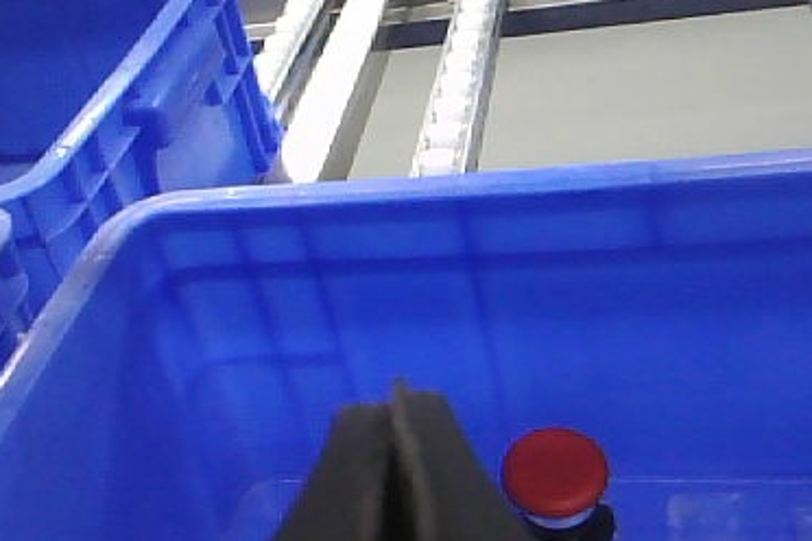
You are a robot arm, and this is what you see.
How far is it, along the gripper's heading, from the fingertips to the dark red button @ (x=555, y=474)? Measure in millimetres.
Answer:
234 millimetres
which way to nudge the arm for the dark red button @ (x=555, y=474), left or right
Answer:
right
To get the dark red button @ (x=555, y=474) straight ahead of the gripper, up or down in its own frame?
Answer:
down
